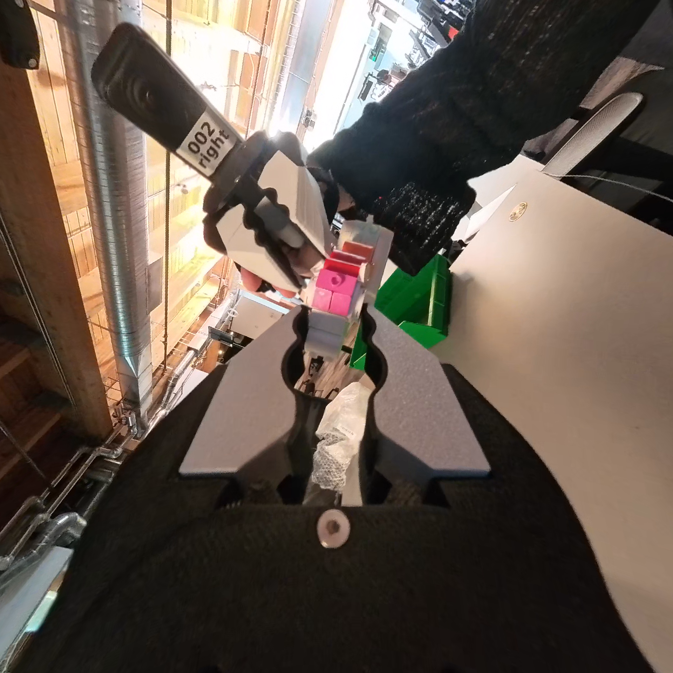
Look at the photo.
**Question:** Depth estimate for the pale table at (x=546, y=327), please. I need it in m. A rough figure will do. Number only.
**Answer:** 0.4

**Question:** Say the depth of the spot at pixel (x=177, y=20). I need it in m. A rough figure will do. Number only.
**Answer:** 2.6

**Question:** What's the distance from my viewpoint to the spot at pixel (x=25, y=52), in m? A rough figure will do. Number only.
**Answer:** 1.4

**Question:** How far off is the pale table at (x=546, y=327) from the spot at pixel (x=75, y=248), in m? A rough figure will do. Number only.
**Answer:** 4.2

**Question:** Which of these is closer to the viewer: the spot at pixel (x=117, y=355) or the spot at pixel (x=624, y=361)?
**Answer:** spot at pixel (x=624, y=361)

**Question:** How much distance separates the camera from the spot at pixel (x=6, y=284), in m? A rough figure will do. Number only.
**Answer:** 2.3

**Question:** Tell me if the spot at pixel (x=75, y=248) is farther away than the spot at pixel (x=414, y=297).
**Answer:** yep

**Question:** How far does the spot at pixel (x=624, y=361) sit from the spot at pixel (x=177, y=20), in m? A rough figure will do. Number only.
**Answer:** 4.2

